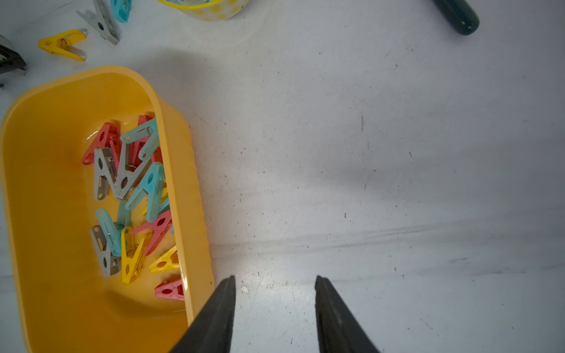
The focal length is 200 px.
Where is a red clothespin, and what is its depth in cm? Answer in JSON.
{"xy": [109, 131], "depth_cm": 22.1}
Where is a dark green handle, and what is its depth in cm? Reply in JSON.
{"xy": [465, 15], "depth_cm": 17.3}
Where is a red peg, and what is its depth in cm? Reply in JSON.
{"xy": [169, 289], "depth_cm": 21.3}
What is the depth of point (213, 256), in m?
0.216
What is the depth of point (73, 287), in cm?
20.8
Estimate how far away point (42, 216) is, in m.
0.195
